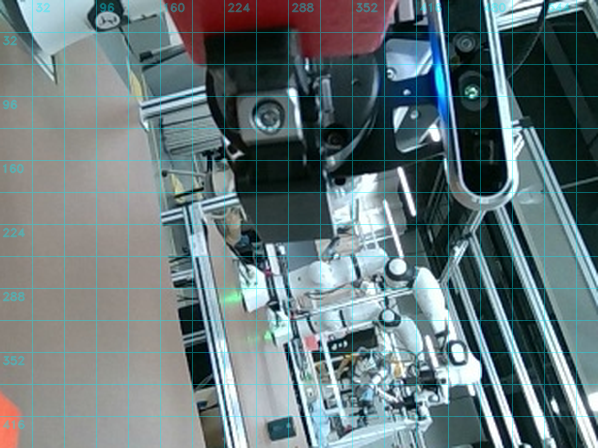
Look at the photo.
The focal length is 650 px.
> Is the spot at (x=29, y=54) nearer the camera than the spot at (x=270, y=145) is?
No
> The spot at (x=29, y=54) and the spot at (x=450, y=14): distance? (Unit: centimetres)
Around 82.9 cm
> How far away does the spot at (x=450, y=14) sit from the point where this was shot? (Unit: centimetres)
Around 25.5 cm
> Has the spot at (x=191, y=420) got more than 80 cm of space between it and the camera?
Yes
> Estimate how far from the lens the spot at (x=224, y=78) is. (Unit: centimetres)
Around 17.1 cm
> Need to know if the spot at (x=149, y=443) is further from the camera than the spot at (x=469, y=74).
Yes
